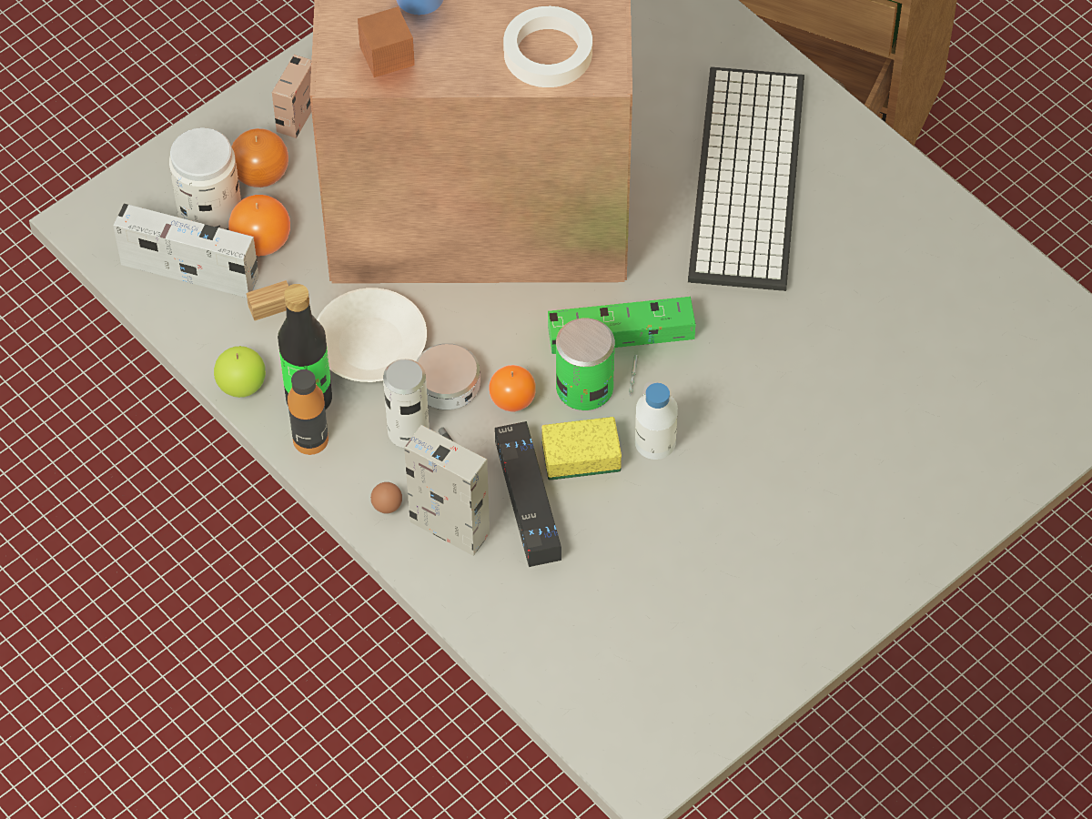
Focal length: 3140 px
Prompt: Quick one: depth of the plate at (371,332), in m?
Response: 4.09m.

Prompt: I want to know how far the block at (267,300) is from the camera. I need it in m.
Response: 4.09m or so.

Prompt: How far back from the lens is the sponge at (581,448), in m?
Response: It's roughly 3.95m from the lens.

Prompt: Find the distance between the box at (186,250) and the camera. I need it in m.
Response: Approximately 4.08m.

